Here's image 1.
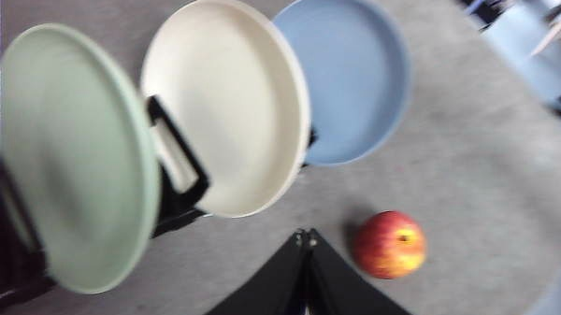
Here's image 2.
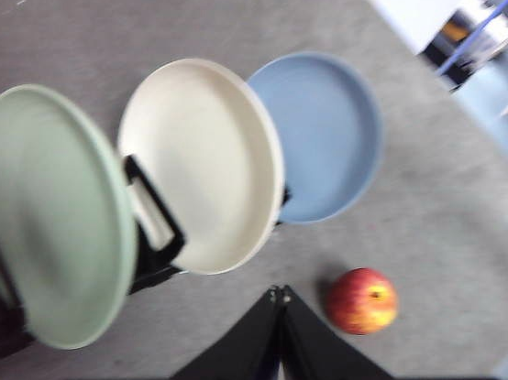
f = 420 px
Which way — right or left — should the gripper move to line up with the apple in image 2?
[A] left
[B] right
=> B
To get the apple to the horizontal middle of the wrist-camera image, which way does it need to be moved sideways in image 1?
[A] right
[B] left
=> B
